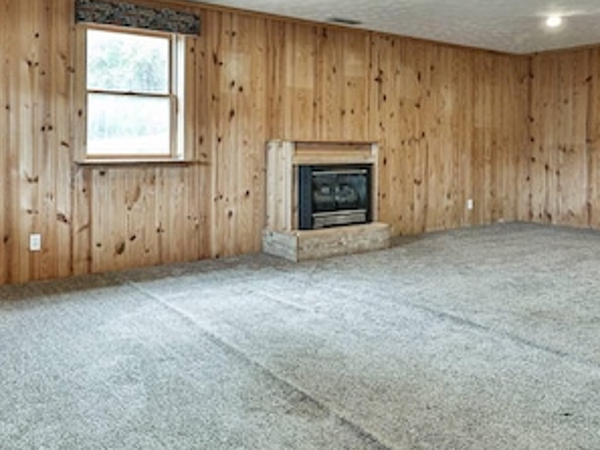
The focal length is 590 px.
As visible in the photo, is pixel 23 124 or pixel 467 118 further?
pixel 467 118

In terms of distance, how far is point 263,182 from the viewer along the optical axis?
5.82m

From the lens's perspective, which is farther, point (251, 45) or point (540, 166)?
point (540, 166)

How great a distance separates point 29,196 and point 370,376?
3.08 m

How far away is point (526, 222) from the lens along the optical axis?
8055 millimetres

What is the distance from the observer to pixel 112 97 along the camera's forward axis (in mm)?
4911

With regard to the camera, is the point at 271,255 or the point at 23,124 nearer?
the point at 23,124

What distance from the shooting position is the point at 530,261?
214 inches

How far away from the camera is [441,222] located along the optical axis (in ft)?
24.3

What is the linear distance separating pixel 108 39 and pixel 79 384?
311 centimetres

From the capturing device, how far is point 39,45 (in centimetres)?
445

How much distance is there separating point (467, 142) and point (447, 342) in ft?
15.8

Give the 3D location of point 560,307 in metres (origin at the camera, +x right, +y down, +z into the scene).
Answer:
(1.71, 0.52, 3.93)

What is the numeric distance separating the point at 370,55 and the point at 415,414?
15.9 ft

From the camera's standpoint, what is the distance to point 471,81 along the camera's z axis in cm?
749

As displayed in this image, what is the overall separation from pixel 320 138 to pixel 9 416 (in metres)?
4.30

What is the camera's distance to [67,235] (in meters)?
4.77

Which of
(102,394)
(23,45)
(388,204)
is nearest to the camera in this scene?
(102,394)

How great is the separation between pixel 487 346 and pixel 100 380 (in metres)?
1.95

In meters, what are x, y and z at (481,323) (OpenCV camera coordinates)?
(1.09, 0.57, 3.60)

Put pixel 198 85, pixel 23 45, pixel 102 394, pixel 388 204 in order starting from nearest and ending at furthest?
pixel 102 394 < pixel 23 45 < pixel 198 85 < pixel 388 204

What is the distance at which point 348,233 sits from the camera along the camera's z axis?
227 inches

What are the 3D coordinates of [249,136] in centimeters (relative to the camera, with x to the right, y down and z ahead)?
(-48, -88, 566)
